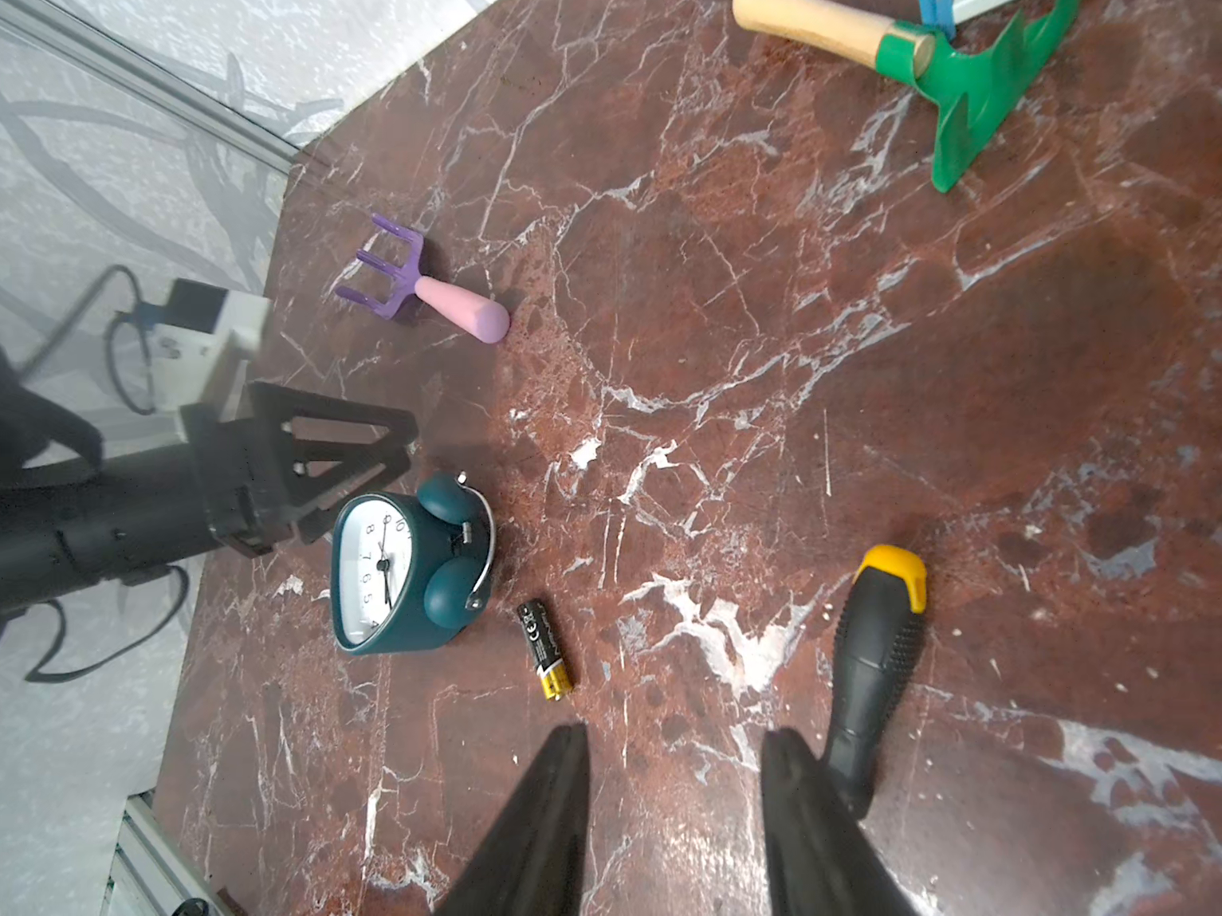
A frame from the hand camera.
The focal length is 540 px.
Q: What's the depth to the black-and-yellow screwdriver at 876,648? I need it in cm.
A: 18.0 cm from the camera.
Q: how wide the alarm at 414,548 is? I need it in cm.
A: 10.0 cm wide.
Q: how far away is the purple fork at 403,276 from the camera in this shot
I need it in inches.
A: 17.1 in or so.
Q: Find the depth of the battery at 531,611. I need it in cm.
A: Close to 28.8 cm.
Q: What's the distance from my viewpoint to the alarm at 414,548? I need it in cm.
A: It's 29.1 cm away.
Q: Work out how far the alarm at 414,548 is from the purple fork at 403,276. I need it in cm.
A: It comes to 24.1 cm.
